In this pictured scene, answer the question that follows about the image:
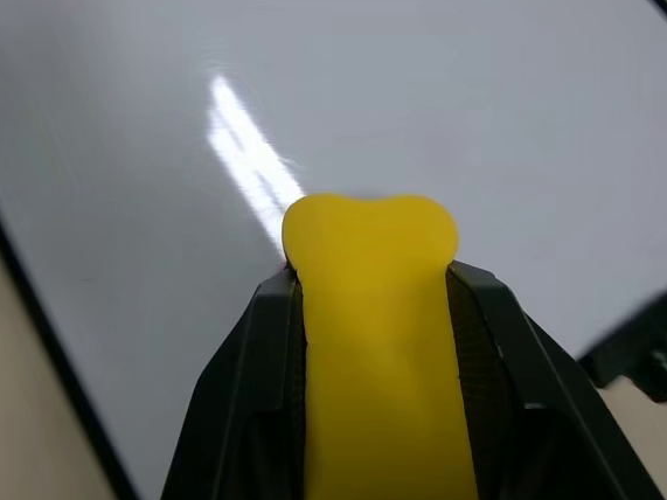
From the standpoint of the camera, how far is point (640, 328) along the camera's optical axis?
113 millimetres

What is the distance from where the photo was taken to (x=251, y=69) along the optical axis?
12.3 cm

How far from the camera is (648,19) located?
0.14 meters

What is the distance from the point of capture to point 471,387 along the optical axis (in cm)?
7.7

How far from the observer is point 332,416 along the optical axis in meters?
0.08

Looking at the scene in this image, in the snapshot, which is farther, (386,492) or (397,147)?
(397,147)

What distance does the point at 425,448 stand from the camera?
0.260 feet

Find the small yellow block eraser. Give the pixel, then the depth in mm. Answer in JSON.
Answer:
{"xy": [379, 347], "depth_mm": 86}

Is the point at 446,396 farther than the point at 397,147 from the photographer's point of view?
No

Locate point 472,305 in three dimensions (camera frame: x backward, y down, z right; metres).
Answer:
(-0.077, 0.009, 0.023)

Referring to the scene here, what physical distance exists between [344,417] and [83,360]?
0.06 metres

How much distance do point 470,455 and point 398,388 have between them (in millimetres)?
16

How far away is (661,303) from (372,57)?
0.10 meters

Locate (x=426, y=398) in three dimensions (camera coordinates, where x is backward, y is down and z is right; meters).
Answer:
(-0.082, 0.026, 0.017)

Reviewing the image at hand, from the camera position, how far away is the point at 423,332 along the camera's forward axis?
8.8 centimetres

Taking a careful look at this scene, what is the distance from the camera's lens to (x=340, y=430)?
78 mm

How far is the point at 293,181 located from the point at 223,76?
0.115 ft
